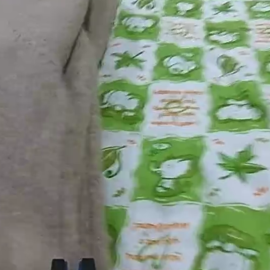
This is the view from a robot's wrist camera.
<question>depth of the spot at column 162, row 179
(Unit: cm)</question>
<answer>The camera is 17.0cm from the spot at column 162, row 179.</answer>
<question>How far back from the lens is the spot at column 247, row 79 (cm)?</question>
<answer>Its depth is about 20.9cm.</answer>
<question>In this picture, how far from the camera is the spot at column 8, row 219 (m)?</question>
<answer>I'd estimate 0.126m.</answer>
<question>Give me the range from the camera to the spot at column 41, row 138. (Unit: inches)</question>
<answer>About 5.7in.</answer>
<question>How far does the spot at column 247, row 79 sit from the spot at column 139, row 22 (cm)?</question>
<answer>Roughly 11.4cm in a straight line.</answer>
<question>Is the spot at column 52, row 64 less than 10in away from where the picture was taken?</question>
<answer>Yes</answer>
